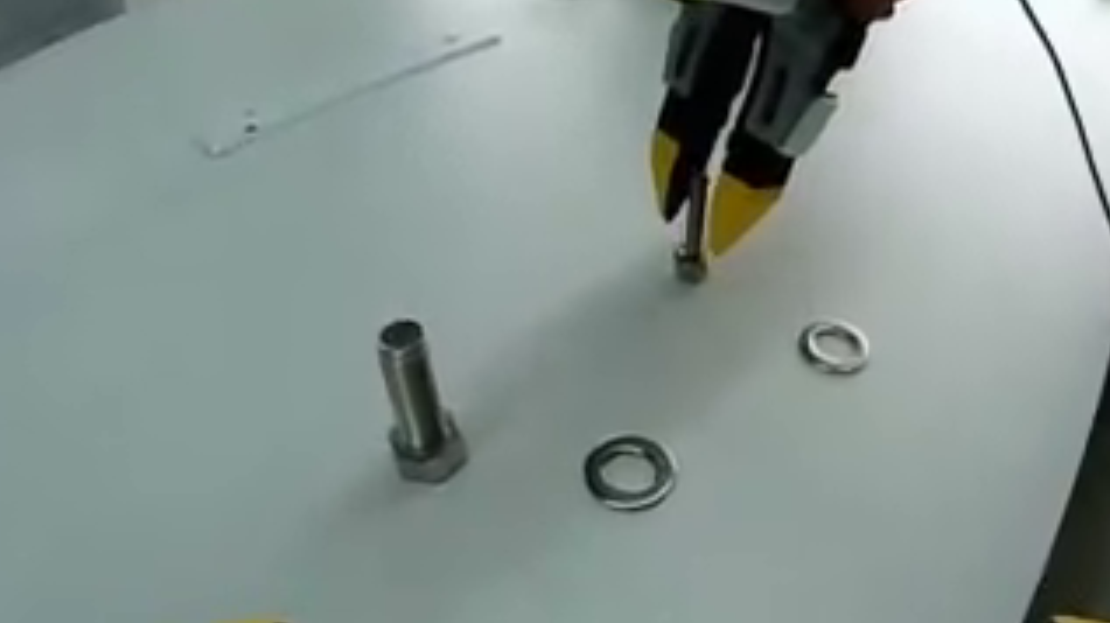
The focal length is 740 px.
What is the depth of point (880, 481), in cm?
29.0
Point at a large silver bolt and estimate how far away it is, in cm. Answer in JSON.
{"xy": [428, 446], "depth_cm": 27.2}
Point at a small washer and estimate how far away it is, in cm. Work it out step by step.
Position in the image: (628, 446)
Endpoints: (586, 472), (674, 472)
Size in pixels = 674 - 586 = 88 px
Physical size ≈ 3.5 cm
Distance = focal length · physical size / size in pixels = 740 · 3.5 / 88 = 29.4 cm
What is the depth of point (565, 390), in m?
0.321
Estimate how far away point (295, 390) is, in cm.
30.9
